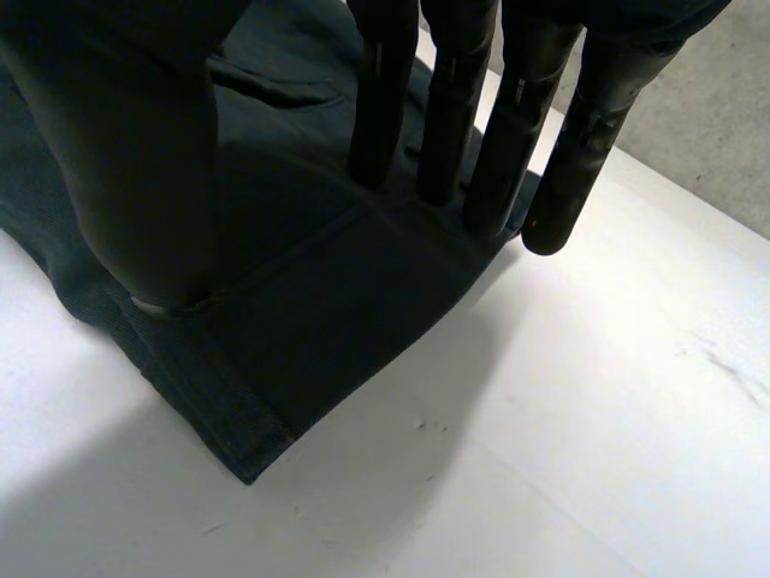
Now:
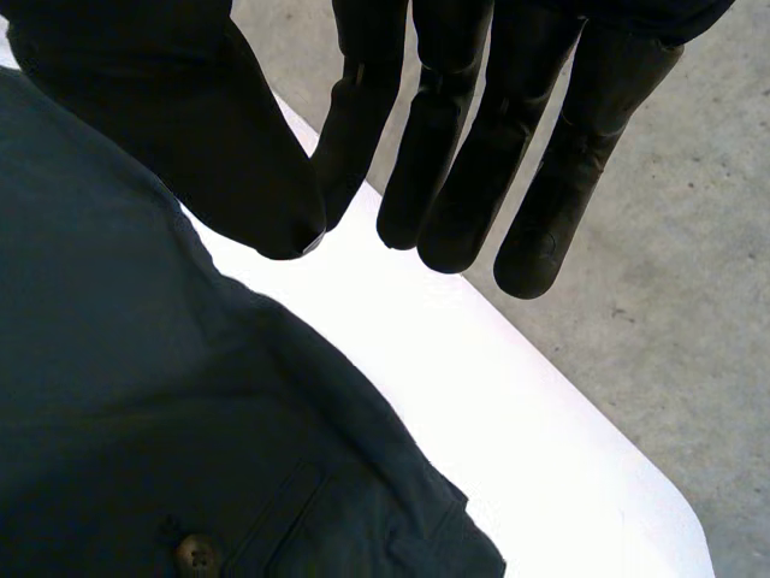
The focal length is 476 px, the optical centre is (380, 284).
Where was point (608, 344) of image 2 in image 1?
[766, 156]
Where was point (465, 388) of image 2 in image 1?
[624, 211]
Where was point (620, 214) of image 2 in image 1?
out of view
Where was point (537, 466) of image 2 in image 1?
[726, 277]
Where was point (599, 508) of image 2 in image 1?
out of view
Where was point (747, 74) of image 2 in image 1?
out of view
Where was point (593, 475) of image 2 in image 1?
out of view
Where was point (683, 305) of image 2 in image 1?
out of view
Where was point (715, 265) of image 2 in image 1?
out of view
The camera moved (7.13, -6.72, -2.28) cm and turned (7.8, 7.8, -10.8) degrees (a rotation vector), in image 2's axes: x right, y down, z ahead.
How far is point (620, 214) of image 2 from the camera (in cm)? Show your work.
In image 1: out of view, so can't triangulate
Estimated depth ≈ 56.0 cm
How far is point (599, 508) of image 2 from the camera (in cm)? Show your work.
In image 1: out of view, so can't triangulate
Estimated depth ≈ 42.7 cm
